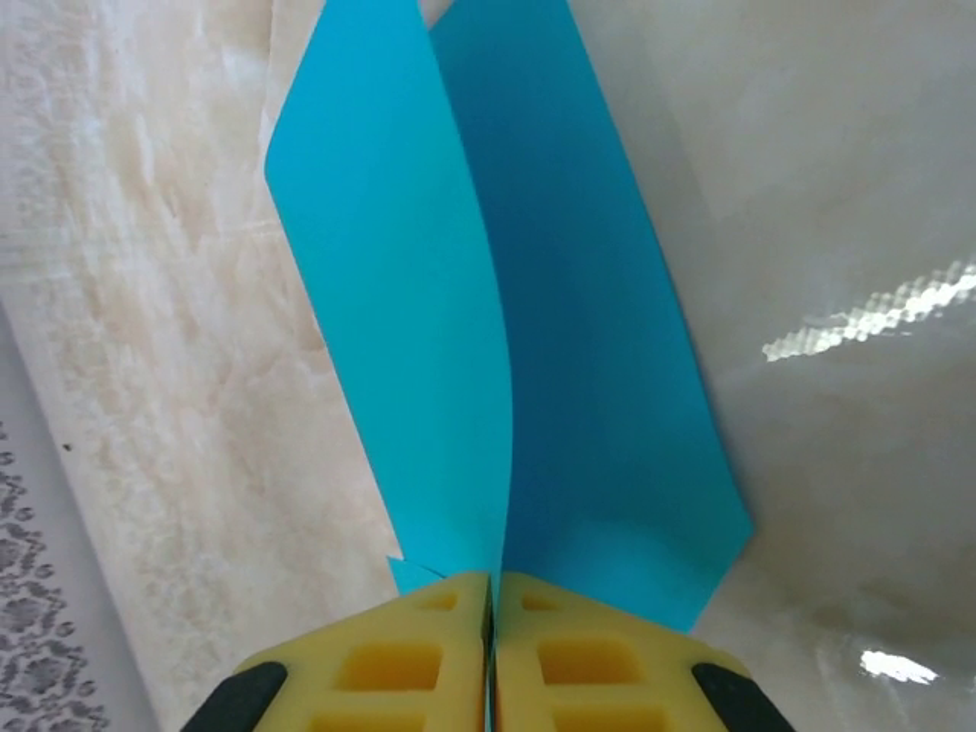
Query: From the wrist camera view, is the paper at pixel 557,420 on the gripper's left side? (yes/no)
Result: No
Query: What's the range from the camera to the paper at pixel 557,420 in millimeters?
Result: Depth: 102 millimeters.
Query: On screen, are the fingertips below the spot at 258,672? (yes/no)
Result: No.
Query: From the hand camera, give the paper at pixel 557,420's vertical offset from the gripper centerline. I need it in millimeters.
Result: Move 21 millimeters up.
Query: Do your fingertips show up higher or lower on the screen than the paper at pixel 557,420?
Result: The fingertips are lower in the image.
